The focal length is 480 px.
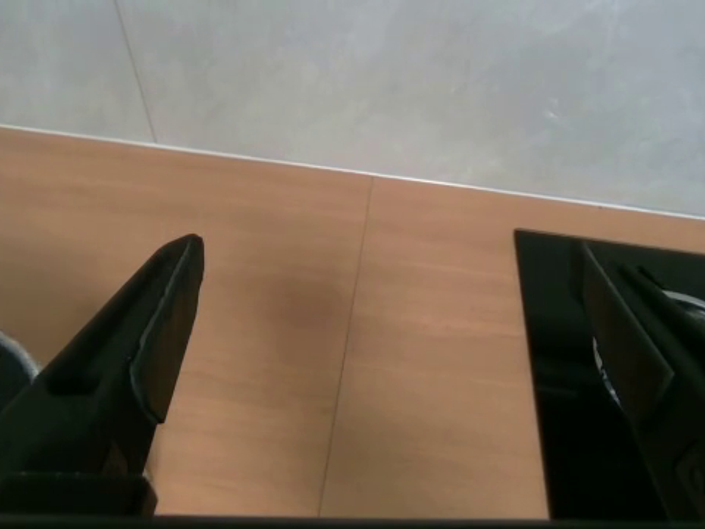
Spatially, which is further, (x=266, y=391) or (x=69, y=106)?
(x=69, y=106)

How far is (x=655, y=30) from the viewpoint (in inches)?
19.69

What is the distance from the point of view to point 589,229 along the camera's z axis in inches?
25.68

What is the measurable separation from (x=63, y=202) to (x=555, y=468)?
66.6cm

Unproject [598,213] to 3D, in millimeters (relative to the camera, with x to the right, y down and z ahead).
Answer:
(349, -72, 678)

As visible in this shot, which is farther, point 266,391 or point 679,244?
point 679,244

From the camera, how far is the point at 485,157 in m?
0.648

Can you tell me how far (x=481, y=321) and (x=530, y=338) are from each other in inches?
2.21

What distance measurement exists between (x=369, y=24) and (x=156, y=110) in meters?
0.316

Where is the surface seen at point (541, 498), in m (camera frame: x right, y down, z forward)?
(0.168, 0.209, 0.424)

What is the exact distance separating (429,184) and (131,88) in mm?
422

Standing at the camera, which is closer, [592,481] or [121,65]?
[592,481]

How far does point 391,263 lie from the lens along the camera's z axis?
1.952ft

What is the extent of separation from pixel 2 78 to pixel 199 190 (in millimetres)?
300

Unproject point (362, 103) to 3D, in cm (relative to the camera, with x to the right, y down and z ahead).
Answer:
(1.2, -20.3, 60.4)

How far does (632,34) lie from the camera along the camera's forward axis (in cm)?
50.6

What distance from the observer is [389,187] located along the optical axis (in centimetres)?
67.1

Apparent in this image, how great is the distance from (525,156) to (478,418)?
1.169 ft

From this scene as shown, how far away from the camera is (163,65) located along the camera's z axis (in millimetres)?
596

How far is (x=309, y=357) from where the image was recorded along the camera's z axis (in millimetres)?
503

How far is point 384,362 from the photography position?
50.4 cm
